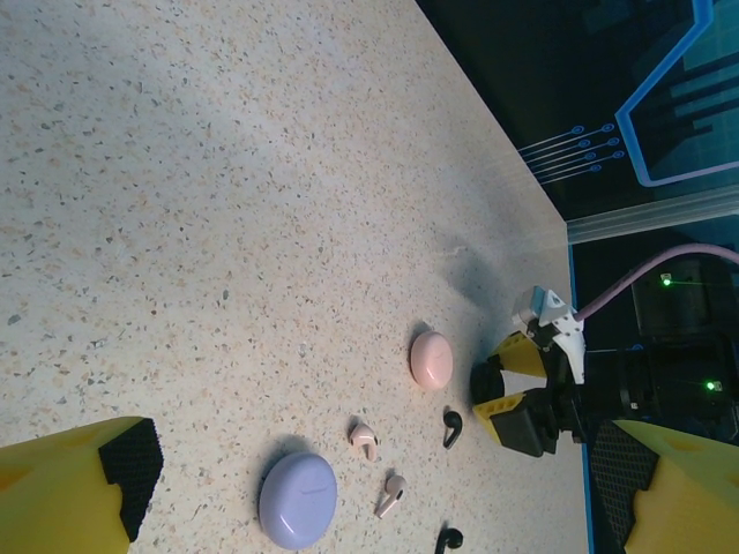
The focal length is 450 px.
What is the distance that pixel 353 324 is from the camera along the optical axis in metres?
0.33

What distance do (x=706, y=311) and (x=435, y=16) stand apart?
1.444ft

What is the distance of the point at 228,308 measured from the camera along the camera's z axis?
245mm

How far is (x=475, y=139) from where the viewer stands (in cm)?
57.7

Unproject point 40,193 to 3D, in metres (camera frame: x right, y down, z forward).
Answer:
(-0.135, -0.034, 0.183)

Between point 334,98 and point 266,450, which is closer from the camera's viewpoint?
point 266,450

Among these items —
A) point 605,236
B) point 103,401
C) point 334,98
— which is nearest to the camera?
point 103,401

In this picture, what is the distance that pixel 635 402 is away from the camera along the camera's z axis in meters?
0.37

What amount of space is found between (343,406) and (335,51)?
27.8cm

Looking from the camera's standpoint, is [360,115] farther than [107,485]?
Yes

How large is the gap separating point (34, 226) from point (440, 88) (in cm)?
44.7

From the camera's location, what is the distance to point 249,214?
268 millimetres

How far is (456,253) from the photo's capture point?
0.48 m

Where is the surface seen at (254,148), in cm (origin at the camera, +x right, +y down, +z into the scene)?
(-7.1, -8.0, 27.9)

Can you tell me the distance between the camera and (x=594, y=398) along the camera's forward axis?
15.08 inches

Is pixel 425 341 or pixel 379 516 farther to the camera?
pixel 425 341

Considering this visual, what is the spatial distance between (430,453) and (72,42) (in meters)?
0.36

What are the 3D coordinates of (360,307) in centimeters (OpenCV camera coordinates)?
(-0.6, 2.3, 33.7)

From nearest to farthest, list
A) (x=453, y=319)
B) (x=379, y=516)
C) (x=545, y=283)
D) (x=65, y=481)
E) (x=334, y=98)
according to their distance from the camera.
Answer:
(x=65, y=481) → (x=379, y=516) → (x=334, y=98) → (x=453, y=319) → (x=545, y=283)

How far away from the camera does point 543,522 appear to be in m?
0.55

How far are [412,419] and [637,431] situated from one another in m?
0.30

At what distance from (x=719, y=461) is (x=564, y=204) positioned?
0.90 metres

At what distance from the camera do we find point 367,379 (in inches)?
12.96
